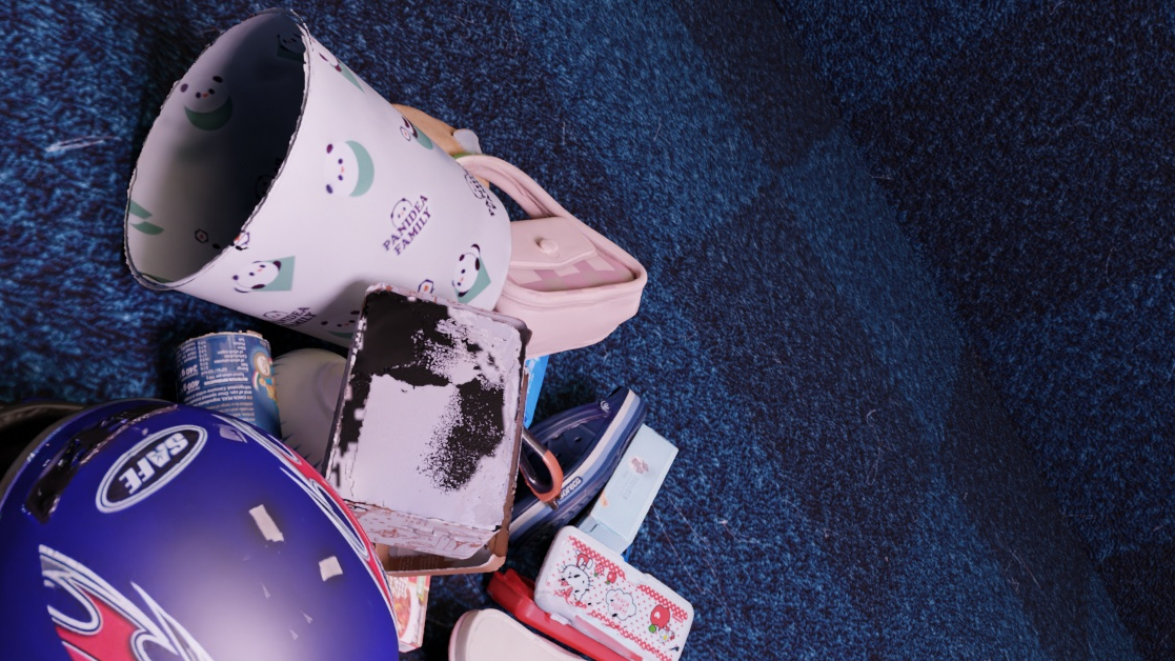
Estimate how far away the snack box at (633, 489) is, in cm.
100.3
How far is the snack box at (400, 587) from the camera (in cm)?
82.8
